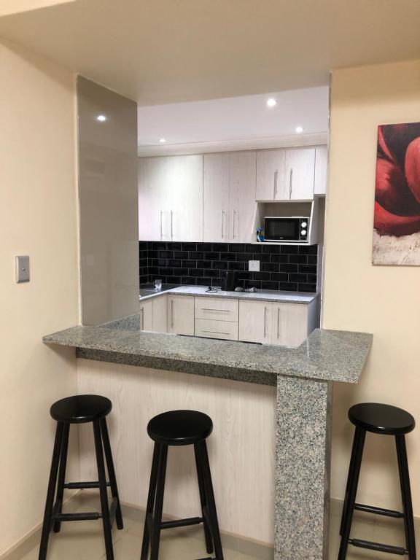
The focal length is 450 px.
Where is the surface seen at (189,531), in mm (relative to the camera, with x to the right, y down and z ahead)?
(-100, 1252, 2215)

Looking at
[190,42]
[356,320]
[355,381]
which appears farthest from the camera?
[356,320]

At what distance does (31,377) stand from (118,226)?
100 centimetres

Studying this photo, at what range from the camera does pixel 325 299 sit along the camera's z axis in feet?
7.44

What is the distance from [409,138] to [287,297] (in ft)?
8.54

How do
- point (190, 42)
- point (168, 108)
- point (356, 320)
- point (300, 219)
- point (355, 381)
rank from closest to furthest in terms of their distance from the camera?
point (355, 381), point (190, 42), point (356, 320), point (168, 108), point (300, 219)

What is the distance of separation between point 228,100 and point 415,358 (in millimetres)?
2108

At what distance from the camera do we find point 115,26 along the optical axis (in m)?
1.73

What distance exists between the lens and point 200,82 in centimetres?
231

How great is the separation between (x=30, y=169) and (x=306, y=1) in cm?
135

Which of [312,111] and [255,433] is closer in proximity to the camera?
[255,433]

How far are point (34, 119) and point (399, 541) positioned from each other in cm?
265

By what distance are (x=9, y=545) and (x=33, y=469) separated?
0.32 meters

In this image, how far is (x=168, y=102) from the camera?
269 cm

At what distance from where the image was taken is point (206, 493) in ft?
5.97

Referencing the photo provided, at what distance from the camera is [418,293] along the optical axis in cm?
210

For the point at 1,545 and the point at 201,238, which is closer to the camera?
the point at 1,545

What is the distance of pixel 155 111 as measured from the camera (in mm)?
3432

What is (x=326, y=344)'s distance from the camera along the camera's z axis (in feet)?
6.52

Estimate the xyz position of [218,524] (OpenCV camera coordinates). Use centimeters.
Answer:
(4, 111, 203)

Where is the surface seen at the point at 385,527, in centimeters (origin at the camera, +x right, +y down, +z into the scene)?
(89, 125, 225)

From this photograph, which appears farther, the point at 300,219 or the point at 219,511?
the point at 300,219

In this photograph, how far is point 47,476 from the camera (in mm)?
2234
